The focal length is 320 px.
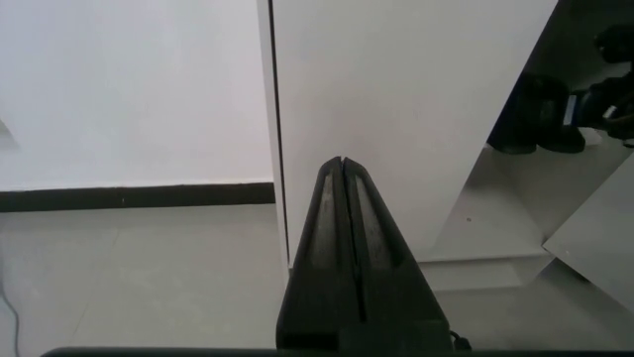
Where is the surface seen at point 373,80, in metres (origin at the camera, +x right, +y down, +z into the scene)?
(0.048, -0.082, 0.258)

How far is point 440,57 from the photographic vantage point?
249 millimetres

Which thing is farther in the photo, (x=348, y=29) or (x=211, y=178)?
(x=211, y=178)

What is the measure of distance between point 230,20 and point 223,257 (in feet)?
1.28

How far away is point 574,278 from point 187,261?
72.0 cm

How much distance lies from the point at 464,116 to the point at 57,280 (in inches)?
26.75

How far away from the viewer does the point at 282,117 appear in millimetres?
274

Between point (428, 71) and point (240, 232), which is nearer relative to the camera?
point (428, 71)

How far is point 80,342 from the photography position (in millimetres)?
493

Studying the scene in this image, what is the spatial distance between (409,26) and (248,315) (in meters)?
0.48

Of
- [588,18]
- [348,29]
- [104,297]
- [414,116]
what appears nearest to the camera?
[348,29]

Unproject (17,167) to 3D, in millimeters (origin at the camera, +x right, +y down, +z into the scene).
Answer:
(-526, -28, 563)

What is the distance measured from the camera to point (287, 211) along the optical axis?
1.189ft

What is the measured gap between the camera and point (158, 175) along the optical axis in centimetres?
59.4

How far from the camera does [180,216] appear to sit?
2.069 ft

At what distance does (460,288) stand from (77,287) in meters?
0.67

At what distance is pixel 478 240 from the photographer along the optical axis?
0.50 meters

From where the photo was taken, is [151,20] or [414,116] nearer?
[414,116]

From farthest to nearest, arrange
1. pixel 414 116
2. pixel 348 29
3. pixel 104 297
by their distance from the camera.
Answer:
pixel 104 297 → pixel 414 116 → pixel 348 29

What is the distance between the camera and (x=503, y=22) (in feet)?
0.77

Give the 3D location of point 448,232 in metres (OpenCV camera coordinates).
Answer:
(0.214, 0.079, 0.510)

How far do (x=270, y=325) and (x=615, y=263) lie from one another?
1.608 ft

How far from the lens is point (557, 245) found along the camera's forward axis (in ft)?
1.57
